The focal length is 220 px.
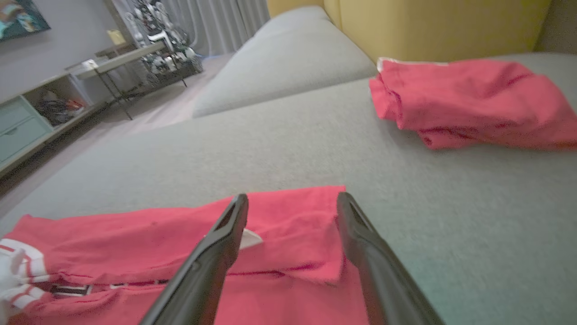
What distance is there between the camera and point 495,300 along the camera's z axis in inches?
4.98

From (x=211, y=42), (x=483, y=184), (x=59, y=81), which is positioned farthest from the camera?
(x=211, y=42)

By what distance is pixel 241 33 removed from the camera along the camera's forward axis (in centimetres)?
337.6

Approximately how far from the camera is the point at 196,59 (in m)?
2.845

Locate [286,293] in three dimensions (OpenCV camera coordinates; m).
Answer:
(-0.001, 0.087, 0.150)

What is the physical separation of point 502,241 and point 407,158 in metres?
0.095

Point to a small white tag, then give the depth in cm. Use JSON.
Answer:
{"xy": [250, 238], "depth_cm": 15.7}

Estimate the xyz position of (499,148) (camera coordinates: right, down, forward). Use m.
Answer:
(0.191, -0.013, 0.198)

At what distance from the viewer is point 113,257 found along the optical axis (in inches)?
7.84

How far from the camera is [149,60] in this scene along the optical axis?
2643 millimetres

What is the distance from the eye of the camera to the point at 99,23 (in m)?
2.649

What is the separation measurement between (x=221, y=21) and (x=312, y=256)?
3974 mm

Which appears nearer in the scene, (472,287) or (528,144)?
(472,287)

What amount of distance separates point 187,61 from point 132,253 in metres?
3.082

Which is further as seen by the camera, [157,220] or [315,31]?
[315,31]

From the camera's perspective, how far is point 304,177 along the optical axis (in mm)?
229

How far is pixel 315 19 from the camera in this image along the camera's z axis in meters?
1.398
